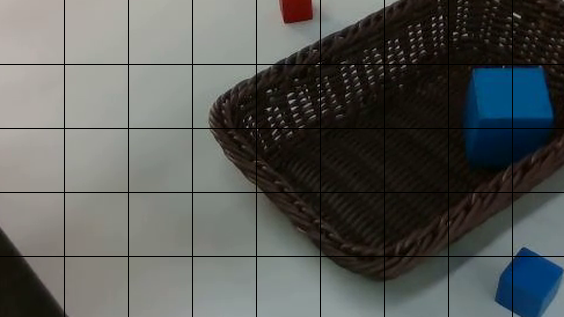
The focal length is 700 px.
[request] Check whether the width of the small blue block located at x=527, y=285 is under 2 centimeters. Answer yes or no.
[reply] no
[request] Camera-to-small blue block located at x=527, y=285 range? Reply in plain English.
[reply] 43 centimeters, roughly.
